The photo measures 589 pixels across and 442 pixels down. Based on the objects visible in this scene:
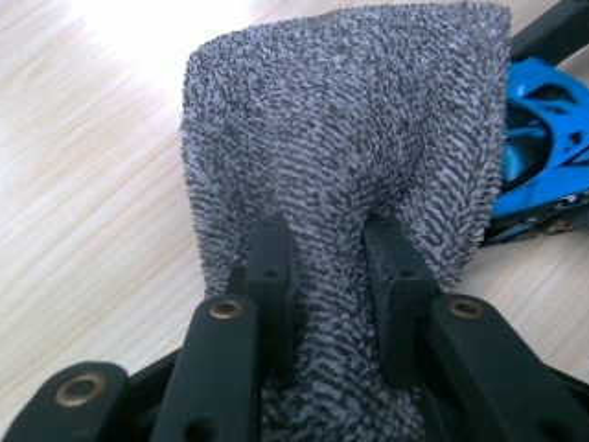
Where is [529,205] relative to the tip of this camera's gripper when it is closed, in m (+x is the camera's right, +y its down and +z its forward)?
(0.071, -0.013, 0.021)

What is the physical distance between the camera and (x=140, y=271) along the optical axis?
0.173 metres

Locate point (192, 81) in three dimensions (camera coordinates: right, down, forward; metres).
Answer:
(-0.027, -0.037, 0.106)

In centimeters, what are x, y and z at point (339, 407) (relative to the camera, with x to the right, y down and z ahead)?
(0.8, 3.4, 7.3)

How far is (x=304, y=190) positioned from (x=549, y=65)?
0.137m

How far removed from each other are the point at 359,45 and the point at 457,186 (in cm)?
4.3

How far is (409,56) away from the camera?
0.331 feet

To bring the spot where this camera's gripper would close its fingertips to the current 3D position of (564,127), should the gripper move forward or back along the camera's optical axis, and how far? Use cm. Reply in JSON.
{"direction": "forward", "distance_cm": 3.1}

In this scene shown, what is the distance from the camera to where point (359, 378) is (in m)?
0.075

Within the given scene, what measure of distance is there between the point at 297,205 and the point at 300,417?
0.044 metres

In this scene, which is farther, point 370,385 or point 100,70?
point 100,70

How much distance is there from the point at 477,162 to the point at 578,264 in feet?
0.270

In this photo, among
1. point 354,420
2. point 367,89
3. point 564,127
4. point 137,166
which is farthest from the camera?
point 137,166

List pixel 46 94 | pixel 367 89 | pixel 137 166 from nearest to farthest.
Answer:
pixel 367 89 < pixel 137 166 < pixel 46 94

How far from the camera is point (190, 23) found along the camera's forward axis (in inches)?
9.40

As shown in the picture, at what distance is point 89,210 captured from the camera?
191 millimetres

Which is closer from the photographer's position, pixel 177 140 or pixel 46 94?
pixel 177 140

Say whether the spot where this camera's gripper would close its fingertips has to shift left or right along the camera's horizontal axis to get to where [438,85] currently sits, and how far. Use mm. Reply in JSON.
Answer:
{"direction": "right", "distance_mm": 29}

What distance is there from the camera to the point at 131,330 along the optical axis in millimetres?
162

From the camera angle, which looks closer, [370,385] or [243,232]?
[370,385]

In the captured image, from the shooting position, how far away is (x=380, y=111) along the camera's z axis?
9.6 centimetres

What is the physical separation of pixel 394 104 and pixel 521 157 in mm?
71

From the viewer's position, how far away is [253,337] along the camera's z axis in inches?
2.42

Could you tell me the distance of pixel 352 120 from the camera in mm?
95

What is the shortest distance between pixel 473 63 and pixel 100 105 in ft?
0.645

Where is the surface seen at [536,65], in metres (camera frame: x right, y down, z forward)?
(0.094, -0.060, 0.156)

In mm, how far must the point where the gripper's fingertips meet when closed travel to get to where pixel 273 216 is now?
25
